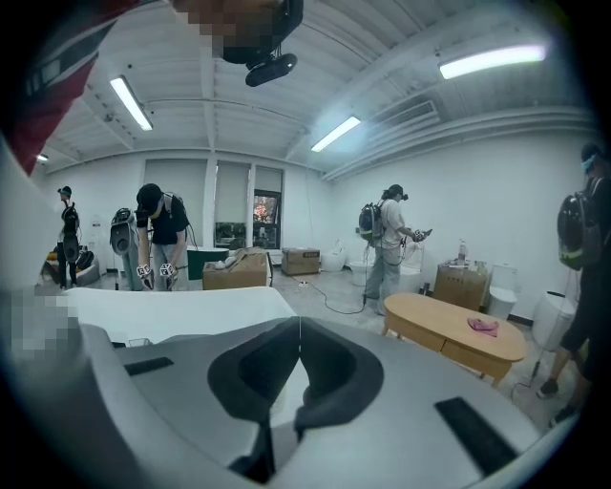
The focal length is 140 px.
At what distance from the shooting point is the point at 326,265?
3.303 meters

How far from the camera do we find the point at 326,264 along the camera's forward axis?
3.293 meters

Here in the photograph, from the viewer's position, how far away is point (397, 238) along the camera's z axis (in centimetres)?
142.6

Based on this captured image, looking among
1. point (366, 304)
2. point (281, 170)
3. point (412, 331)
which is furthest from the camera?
point (281, 170)

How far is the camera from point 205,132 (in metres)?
1.990

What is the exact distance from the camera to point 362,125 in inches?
75.76

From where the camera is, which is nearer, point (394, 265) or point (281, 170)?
point (394, 265)

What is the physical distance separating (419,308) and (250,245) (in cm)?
319.9

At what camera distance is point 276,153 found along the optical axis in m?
2.971

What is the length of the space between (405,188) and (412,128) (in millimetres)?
1033

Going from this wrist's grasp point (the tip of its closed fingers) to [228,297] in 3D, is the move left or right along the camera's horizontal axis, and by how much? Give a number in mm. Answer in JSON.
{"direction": "left", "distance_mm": 412}

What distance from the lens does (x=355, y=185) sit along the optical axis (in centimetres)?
322.4

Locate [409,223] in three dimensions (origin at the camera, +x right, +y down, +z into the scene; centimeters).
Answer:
(184.8, -39.0, 219.6)

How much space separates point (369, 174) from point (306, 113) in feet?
6.003

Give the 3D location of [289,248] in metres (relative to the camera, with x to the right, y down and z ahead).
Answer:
(-0.289, 0.055, 2.972)

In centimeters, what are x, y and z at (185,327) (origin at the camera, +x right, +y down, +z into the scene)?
(-65.7, 45.1, 60.9)

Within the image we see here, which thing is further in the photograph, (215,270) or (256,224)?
(256,224)

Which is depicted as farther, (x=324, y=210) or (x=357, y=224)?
(x=324, y=210)

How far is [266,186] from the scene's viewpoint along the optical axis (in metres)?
3.326

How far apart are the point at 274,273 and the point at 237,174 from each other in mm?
2405

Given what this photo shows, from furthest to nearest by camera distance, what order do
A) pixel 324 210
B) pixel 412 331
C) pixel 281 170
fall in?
pixel 324 210 > pixel 281 170 > pixel 412 331

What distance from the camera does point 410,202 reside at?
2.130 meters

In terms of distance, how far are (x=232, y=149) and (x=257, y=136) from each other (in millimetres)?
629

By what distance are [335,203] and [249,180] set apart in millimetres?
2318

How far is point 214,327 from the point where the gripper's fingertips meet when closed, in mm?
862

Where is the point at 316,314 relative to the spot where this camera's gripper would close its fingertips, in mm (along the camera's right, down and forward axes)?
(150, 714, 1420)

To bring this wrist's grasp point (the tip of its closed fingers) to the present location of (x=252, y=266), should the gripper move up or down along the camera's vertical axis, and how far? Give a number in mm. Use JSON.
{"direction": "down", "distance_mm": 184}
